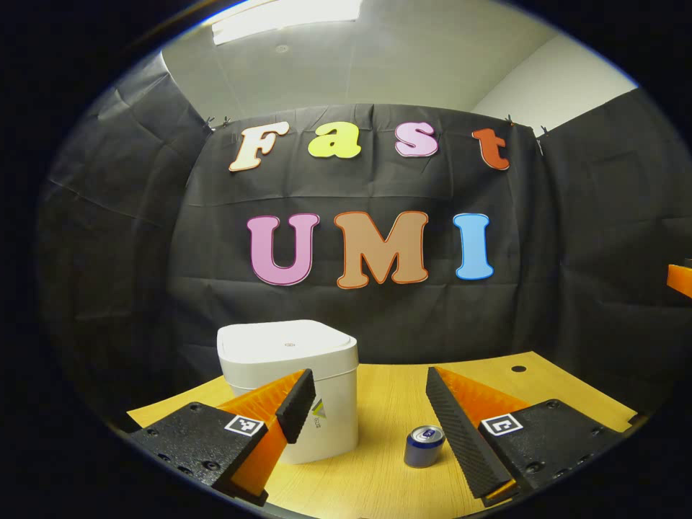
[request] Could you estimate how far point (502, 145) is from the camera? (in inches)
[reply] 29.3 inches
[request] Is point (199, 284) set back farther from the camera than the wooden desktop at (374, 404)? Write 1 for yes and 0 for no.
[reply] 1
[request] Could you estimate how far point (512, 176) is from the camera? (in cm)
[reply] 71.0 centimeters
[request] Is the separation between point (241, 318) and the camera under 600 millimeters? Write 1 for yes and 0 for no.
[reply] 0
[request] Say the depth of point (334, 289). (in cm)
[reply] 80.9 centimeters
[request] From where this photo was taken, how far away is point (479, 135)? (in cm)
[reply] 76.0 centimeters
